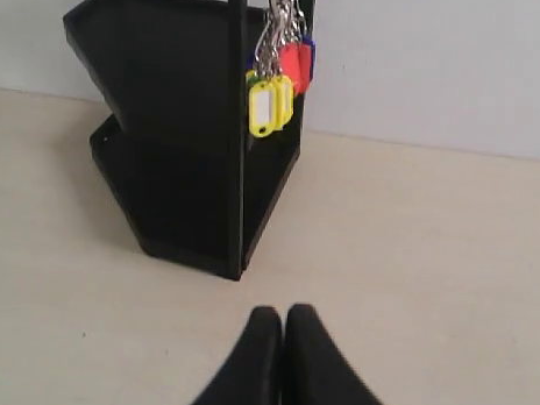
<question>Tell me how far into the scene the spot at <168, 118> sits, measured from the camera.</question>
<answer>46.2 cm or so.</answer>
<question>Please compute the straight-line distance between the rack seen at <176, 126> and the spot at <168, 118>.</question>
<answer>I'd say 1.3 cm.</answer>
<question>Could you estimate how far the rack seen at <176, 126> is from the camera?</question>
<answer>It's roughly 45.5 cm from the lens.</answer>
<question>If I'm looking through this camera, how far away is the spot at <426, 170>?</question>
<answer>Estimated at 70.3 cm.</answer>
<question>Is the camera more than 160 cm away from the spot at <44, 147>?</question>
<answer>nope</answer>
